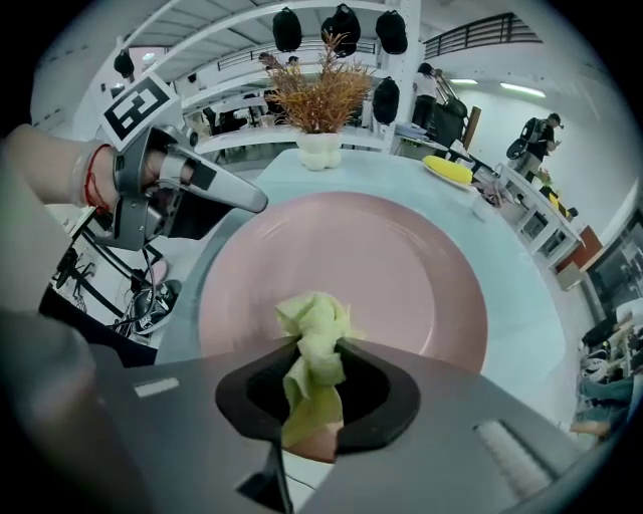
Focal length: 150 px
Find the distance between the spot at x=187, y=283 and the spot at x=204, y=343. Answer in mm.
99 mm

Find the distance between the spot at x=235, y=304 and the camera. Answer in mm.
117 mm

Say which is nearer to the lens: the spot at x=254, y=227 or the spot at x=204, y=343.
the spot at x=204, y=343

